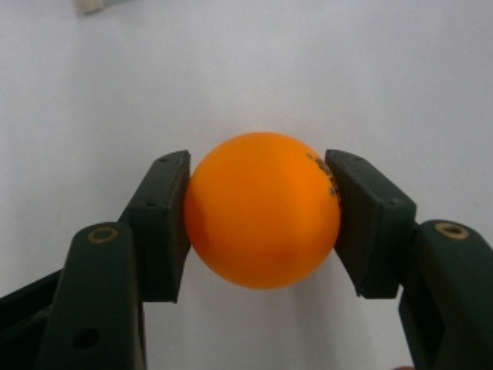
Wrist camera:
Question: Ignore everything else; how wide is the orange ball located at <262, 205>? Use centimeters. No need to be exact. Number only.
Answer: 4

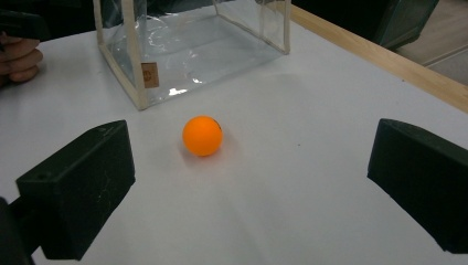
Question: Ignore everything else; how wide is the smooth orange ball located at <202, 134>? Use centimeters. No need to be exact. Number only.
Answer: 4

